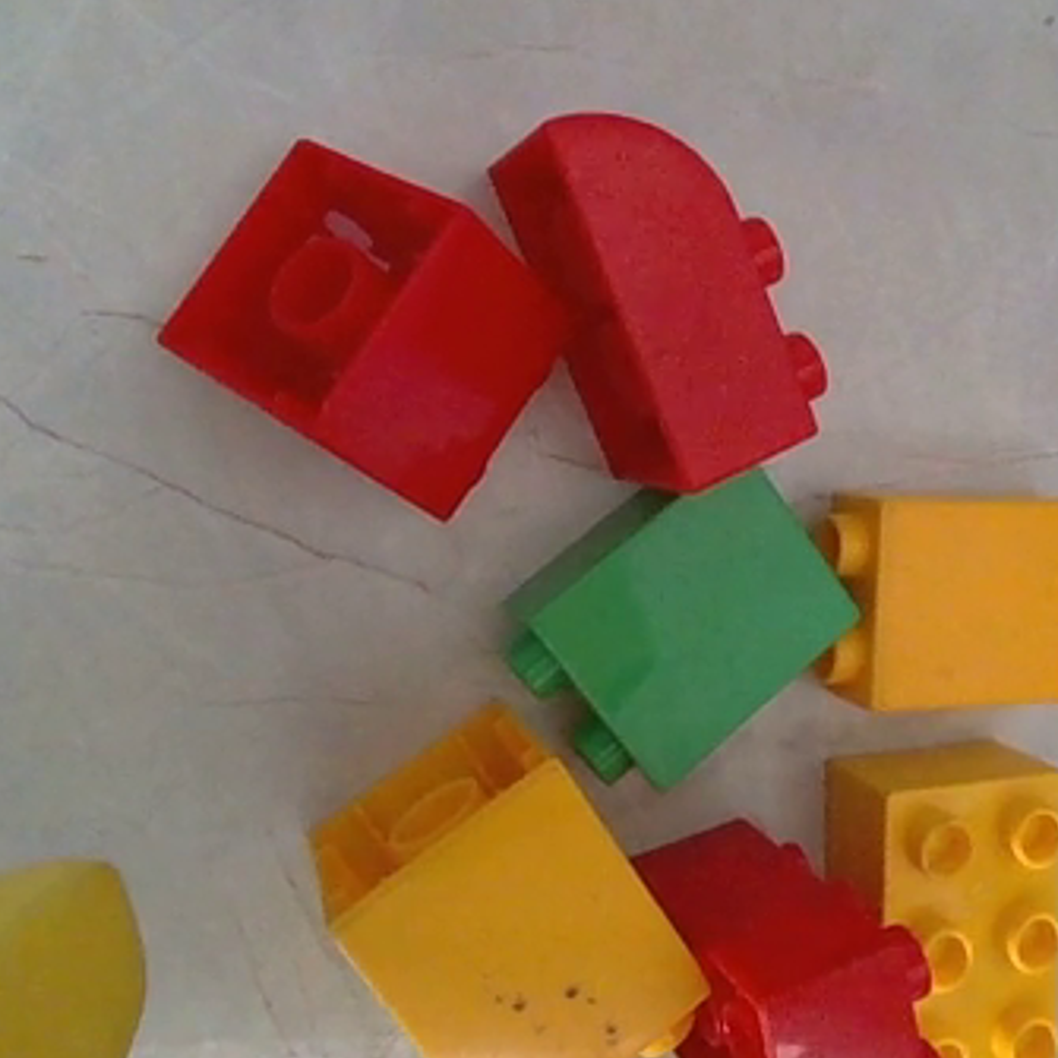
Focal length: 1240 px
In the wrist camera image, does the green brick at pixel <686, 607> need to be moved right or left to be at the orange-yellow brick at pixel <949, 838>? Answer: right
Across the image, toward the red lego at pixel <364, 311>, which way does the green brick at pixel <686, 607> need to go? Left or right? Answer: left
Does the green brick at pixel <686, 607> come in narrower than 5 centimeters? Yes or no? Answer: yes
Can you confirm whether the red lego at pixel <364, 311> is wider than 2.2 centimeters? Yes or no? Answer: yes
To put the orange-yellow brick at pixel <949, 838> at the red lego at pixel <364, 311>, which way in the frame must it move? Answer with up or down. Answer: up
